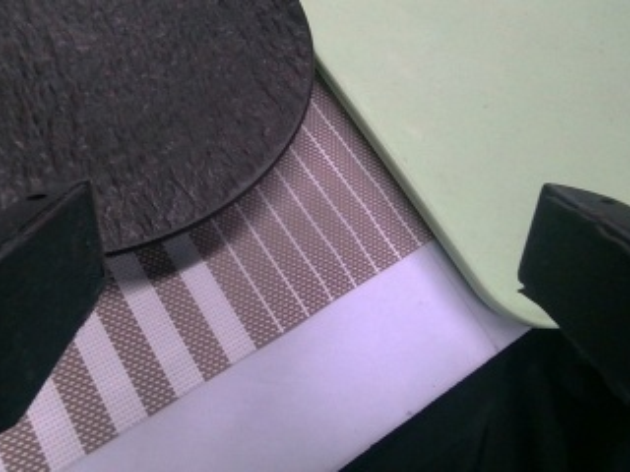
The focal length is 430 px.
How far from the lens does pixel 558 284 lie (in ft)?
0.275

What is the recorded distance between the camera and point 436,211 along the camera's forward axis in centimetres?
19.9

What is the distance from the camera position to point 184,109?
0.613 feet

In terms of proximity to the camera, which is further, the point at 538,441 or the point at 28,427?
the point at 538,441

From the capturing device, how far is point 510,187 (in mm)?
219

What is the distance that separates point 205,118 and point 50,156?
0.216 ft

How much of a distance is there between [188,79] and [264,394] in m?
0.143

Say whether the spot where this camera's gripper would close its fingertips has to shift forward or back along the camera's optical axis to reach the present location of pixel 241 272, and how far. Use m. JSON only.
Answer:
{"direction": "forward", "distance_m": 0.066}

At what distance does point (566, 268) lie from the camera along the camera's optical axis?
82 mm

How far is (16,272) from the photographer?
0.199 ft

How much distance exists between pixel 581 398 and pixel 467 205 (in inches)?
3.74

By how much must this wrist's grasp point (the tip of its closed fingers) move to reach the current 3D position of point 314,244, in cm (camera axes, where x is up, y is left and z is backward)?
(-0.8, -0.3, -7.9)

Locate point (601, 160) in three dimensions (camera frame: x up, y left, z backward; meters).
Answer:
(0.041, -0.154, -0.241)

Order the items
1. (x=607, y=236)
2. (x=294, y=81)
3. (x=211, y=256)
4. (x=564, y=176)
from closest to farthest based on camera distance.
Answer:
1. (x=607, y=236)
2. (x=211, y=256)
3. (x=294, y=81)
4. (x=564, y=176)

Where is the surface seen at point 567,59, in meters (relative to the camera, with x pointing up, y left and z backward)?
(0.106, -0.152, -0.267)

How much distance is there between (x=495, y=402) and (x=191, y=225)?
0.460 feet

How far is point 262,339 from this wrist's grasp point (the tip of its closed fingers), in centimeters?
7.5

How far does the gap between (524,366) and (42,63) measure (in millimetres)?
251

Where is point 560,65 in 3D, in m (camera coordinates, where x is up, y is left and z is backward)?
(0.101, -0.145, -0.264)

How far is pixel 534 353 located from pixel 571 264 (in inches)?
5.09

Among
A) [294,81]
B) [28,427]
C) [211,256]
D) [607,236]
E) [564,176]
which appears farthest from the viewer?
[564,176]

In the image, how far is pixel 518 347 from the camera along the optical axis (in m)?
0.191

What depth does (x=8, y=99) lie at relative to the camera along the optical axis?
0.568ft

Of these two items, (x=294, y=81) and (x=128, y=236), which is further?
(x=294, y=81)

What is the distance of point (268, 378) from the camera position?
0.161 meters

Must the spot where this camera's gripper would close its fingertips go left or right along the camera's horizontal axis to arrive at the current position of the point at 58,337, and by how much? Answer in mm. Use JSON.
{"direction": "left", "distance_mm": 41}

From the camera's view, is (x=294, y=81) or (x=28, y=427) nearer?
(x=28, y=427)
